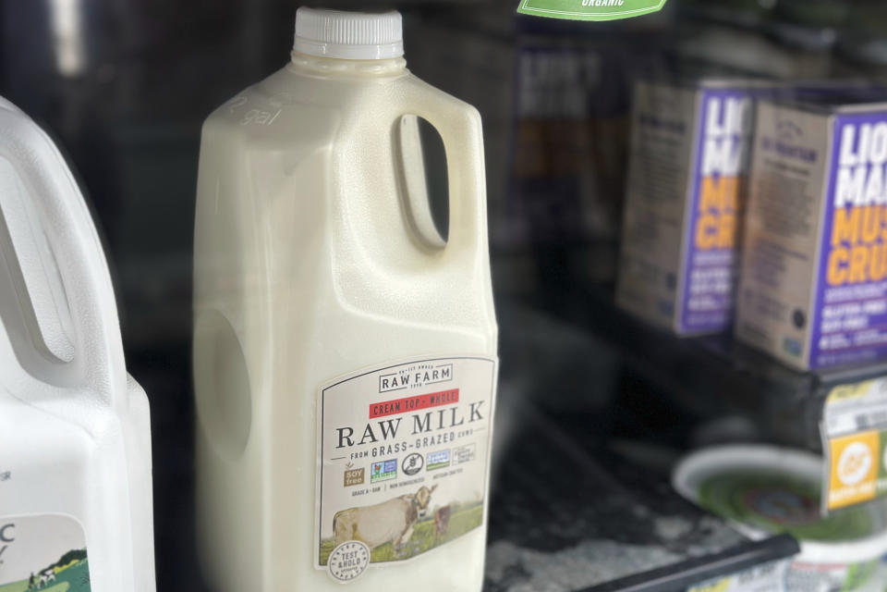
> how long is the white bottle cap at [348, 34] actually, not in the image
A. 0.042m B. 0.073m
A.
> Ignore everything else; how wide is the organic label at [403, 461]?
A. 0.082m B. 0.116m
A.
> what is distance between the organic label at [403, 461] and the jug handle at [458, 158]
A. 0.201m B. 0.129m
B.
